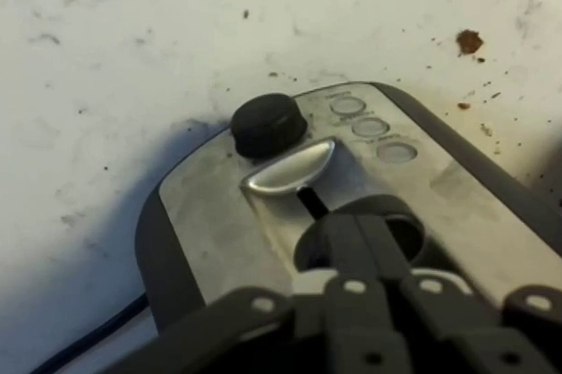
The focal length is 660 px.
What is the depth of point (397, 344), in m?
0.104
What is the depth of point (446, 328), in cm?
11.7
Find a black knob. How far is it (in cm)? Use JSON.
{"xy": [267, 123], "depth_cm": 24.0}
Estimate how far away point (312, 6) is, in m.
0.276
